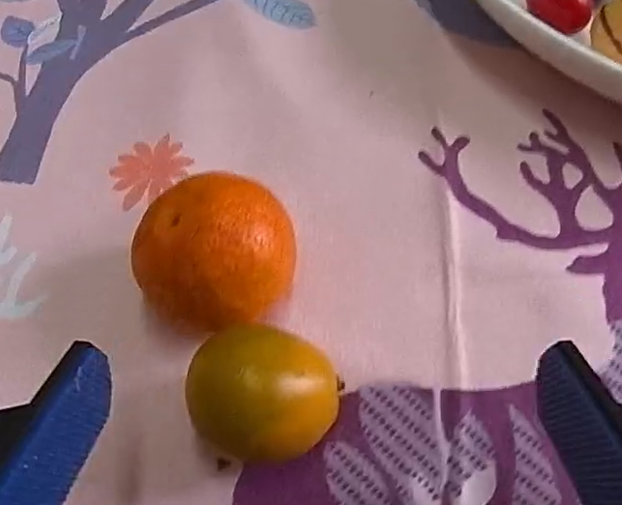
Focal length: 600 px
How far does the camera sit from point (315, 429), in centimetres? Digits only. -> 14.1
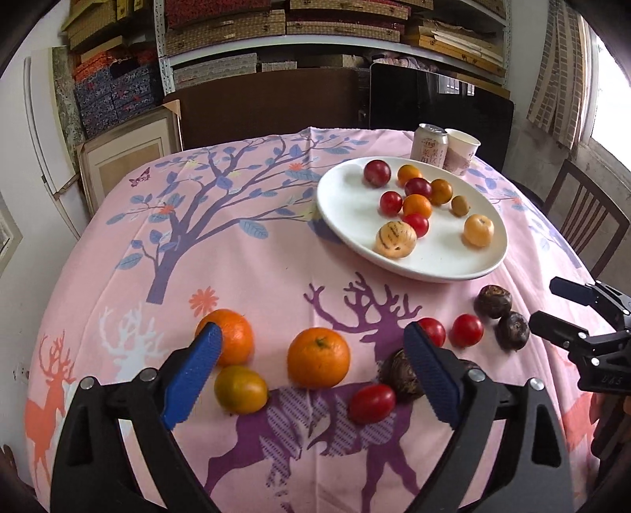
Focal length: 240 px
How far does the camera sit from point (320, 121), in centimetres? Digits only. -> 98.2
